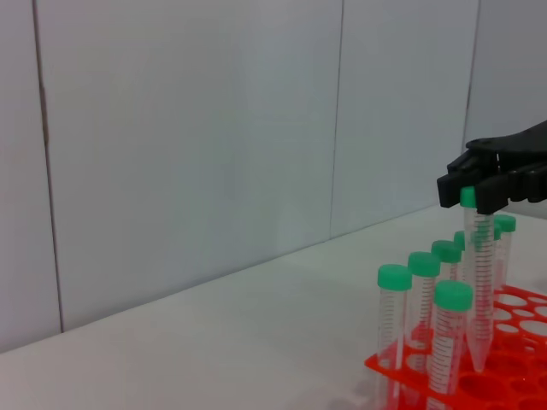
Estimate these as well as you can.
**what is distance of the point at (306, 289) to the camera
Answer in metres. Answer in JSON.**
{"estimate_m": 0.591}

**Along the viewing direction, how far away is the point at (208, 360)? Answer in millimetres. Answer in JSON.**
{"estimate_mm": 446}

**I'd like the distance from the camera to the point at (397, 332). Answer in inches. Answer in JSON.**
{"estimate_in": 13.2}

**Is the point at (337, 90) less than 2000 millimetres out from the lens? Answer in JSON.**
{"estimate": true}

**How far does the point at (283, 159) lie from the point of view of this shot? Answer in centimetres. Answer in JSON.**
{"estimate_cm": 65.6}

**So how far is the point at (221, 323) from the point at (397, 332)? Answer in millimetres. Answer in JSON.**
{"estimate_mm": 219}

